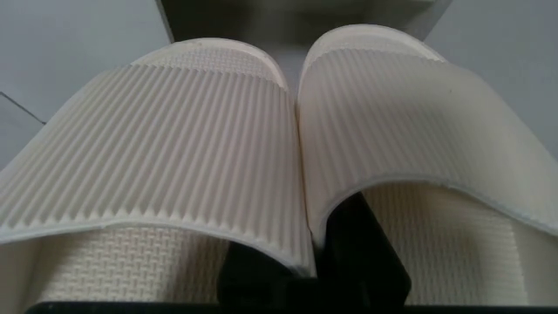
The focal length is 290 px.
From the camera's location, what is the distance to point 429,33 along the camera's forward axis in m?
0.22

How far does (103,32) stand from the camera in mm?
266

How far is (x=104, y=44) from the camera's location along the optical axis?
279 millimetres

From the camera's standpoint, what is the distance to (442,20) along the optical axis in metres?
0.20

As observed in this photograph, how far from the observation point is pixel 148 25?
25.5cm

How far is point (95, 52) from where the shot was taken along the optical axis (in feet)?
0.95

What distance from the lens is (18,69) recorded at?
1.052 ft

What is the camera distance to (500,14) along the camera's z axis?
7.35 inches

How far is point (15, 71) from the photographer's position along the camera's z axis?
1.069 ft
